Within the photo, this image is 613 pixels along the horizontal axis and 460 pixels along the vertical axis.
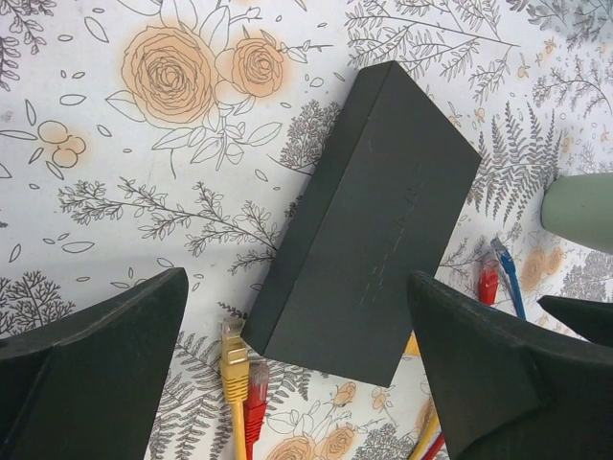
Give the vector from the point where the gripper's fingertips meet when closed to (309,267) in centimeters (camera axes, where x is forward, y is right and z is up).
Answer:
(2.9, 0.6, 0.2)

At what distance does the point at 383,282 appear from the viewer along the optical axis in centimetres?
20.9

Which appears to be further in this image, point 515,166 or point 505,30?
point 515,166

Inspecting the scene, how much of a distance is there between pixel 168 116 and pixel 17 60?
0.053 meters

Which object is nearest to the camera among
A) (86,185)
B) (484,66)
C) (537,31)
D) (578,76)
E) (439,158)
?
(86,185)

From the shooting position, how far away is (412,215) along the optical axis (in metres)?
0.213

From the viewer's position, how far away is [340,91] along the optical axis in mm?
203

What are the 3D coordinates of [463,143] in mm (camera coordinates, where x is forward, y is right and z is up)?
(228, 100, 55)

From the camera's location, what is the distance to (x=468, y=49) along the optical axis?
25.0cm

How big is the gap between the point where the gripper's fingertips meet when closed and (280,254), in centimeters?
4.6

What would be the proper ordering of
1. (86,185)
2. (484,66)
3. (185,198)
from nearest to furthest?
(86,185) → (185,198) → (484,66)

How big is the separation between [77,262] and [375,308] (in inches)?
5.85

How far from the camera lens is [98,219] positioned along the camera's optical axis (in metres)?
0.154

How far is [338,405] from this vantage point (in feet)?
0.845

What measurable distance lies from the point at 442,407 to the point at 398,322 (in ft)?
0.366

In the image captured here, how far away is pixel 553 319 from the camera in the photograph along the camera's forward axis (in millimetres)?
417

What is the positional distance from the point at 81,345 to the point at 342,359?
0.148m

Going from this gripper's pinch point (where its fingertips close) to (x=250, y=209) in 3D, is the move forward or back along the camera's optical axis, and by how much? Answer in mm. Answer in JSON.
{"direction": "forward", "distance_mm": 41}

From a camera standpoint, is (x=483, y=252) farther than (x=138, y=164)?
Yes

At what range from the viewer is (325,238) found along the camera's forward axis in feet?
0.593

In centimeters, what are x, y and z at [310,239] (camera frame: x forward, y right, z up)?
(17.9, 0.6, -0.3)

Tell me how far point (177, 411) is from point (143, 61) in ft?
0.547

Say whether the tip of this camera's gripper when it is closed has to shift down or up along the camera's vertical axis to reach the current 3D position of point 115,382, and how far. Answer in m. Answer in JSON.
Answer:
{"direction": "down", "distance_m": 0.020}

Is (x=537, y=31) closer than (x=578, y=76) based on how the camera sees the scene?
Yes

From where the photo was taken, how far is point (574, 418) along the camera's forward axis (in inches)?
2.37

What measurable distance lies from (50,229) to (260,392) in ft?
0.432

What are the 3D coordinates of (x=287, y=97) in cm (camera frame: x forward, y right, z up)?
(18.8, -0.6, 6.8)
